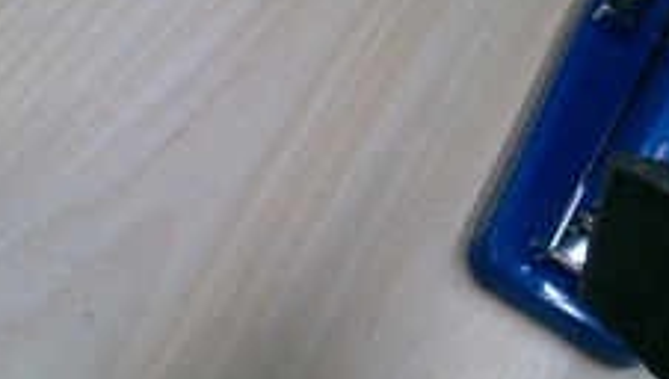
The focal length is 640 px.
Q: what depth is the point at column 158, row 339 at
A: 15.4 cm
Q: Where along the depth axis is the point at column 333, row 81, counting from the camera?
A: 19.0 cm
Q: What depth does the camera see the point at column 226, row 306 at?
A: 16.0 cm
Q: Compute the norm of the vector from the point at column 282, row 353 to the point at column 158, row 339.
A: 3.1 cm
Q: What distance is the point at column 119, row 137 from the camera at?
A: 17.2 cm
